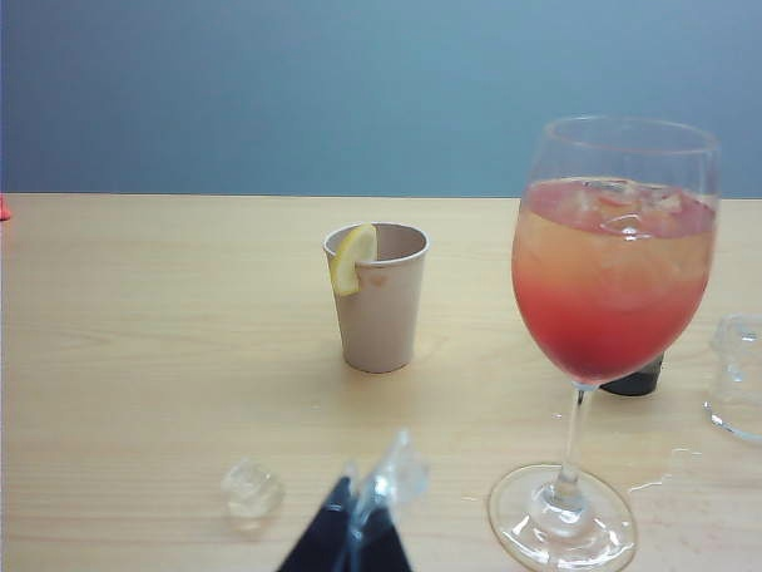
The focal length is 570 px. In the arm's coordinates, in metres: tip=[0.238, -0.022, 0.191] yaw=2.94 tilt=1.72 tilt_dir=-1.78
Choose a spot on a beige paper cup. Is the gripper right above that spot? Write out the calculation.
Beige paper cup: pixel (379, 310)
Where the gripper would land: below the picture
Error right in the picture ≈ -0.017 m
Error up in the picture ≈ 0.278 m
Picture right, in the arm's axes = (cos(yaw), sin(yaw)) = (cos(2.94), sin(2.94)) = (-0.980, 0.200)
Picture up, in the arm's axes = (-sin(yaw), cos(yaw)) = (-0.200, -0.980)
Move = error right × picture right + error up × picture up = -0.017 × (-0.980, 0.200) + 0.278 × (-0.200, -0.980) = (-0.039, -0.276) m
Target = tip + move = (0.238, -0.022) + (-0.039, -0.276) = (0.199, -0.298) m
Length of the move = √((-0.039)² + (-0.276)²) = 0.279 m
Lined up (within 0.02 m)? 0.279 ≥ 0.02, so no
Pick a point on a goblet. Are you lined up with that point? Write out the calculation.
Goblet: pixel (614, 285)
Where the gripper would land: below the picture
Error right in the picture ≈ 0.081 m
Error up in the picture ≈ 0.116 m
Picture right, in the arm's axes = (cos(yaw), sin(yaw)) = (cos(2.94), sin(2.94)) = (-0.980, 0.200)
Picture up, in the arm's axes = (-sin(yaw), cos(yaw)) = (-0.200, -0.980)
Move = error right × picture right + error up × picture up = 0.081 × (-0.980, 0.200) + 0.116 × (-0.200, -0.980) = (-0.103, -0.097) m
Target = tip + move = (0.238, -0.022) + (-0.103, -0.097) = (0.135, -0.119) m
Length of the move = √((-0.103)² + (-0.097)²) = 0.141 m
Lined up (within 0.02 m)? 0.141 ≥ 0.02, so no
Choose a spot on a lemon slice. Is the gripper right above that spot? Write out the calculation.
Lemon slice: pixel (354, 259)
Where the gripper would land: below the picture
Error right in the picture ≈ -0.031 m
Error up in the picture ≈ 0.271 m
Picture right, in the arm's axes = (cos(yaw), sin(yaw)) = (cos(2.94), sin(2.94)) = (-0.980, 0.200)
Picture up, in the arm's axes = (-sin(yaw), cos(yaw)) = (-0.200, -0.980)
Move = error right × picture right + error up × picture up = -0.031 × (-0.980, 0.200) + 0.271 × (-0.200, -0.980) = (-0.024, -0.272) m
Target = tip + move = (0.238, -0.022) + (-0.024, -0.272) = (0.214, -0.294) m
Length of the move = √((-0.024)² + (-0.272)²) = 0.273 m
Lined up (within 0.02 m)? 0.273 ≥ 0.02, so no
